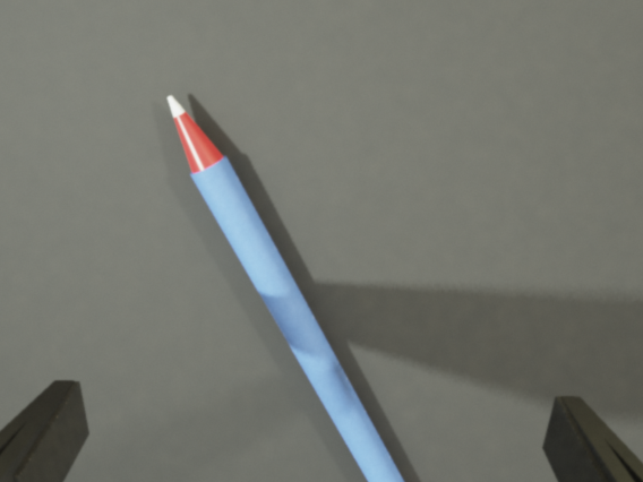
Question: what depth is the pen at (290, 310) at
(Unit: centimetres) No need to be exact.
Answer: 12

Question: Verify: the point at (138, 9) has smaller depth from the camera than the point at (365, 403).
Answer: Yes.

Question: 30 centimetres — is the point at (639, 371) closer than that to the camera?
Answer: Yes.

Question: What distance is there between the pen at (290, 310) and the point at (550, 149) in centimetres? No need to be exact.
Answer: 7

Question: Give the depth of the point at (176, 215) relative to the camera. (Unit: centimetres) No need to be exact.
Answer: 13

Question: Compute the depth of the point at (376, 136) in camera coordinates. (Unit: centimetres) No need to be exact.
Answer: 12

